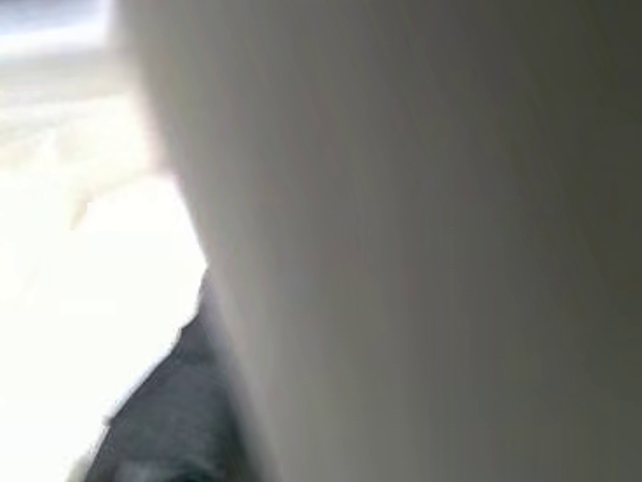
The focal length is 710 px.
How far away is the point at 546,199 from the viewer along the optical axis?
0.045 m

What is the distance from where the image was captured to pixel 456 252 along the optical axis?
4.9 cm

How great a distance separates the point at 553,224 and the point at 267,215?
0.067 ft

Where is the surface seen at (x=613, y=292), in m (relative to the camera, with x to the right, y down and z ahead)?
(0.020, 0.004, 0.048)

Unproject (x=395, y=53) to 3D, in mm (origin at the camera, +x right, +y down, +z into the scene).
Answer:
(5, -11, 42)

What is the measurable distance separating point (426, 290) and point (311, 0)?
2.2cm

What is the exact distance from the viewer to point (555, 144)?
0.043m

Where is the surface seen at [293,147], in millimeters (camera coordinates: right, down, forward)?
(-2, -6, 48)

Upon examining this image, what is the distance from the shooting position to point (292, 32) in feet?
0.144

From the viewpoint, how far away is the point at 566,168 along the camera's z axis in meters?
0.043

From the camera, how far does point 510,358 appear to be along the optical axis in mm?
53

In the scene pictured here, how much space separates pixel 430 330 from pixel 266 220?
15mm

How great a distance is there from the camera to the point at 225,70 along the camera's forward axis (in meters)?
0.048

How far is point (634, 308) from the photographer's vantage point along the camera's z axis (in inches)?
1.90

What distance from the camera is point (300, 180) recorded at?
5.0 centimetres
